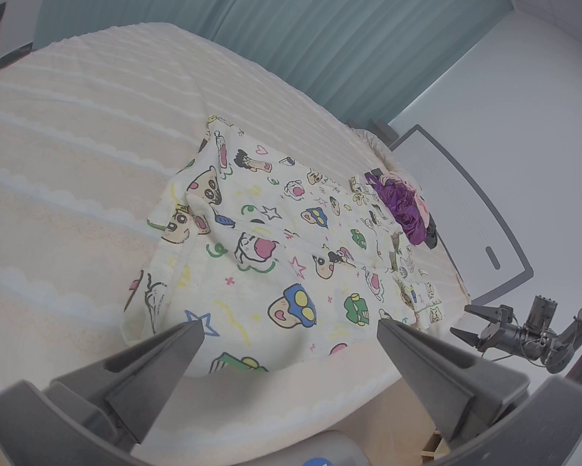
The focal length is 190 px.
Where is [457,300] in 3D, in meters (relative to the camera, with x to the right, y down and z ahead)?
(0.808, 0.331, 0.723)

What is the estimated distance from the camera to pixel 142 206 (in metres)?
0.145

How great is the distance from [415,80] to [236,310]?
2204 millimetres

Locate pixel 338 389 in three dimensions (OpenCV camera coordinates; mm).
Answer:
(49, 160, 160)

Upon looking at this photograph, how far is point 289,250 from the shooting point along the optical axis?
0.683ft

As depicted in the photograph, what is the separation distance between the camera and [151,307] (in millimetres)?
107

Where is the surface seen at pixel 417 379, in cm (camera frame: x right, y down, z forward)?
(4.8, 5.6, 5.3)

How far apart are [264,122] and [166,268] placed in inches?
16.08

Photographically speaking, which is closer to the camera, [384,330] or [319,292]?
[384,330]

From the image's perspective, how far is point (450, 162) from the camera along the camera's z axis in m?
1.159

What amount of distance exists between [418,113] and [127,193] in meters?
2.171

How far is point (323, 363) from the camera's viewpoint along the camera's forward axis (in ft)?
0.544

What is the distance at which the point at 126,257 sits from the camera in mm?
116

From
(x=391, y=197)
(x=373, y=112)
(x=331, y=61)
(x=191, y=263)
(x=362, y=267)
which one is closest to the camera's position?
(x=191, y=263)

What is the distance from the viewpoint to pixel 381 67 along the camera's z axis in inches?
46.68

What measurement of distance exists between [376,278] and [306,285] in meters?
0.162

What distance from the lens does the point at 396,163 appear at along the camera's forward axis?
114.0cm

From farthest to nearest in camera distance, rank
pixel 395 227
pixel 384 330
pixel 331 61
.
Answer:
pixel 331 61 → pixel 395 227 → pixel 384 330

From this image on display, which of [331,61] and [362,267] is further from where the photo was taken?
[331,61]

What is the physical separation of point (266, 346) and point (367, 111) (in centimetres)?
206.2

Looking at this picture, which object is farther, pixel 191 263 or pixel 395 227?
pixel 395 227

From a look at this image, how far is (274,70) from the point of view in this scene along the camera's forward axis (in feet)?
3.788

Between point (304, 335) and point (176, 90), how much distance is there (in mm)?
442
